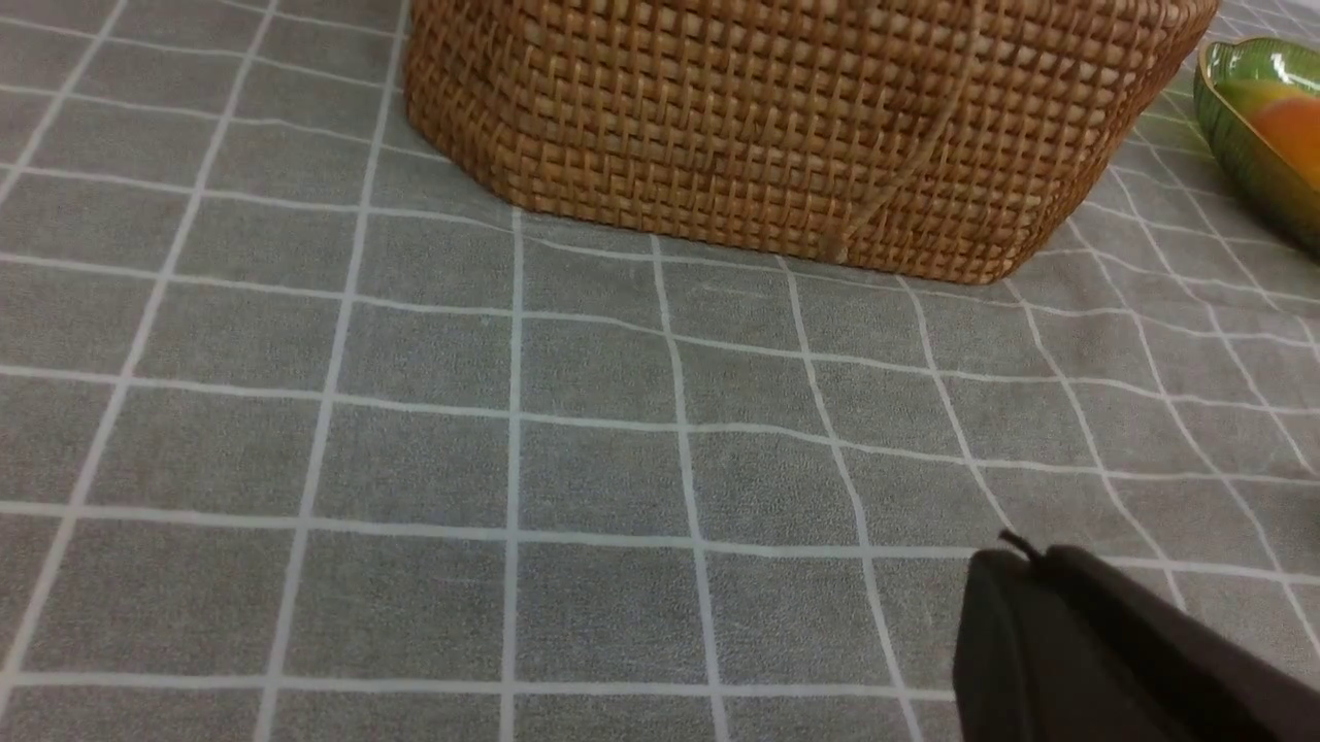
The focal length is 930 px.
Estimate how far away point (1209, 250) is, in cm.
46.8
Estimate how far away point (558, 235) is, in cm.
32.5
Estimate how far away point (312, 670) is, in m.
0.196
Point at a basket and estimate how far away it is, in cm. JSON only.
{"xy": [784, 124], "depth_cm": 29.8}
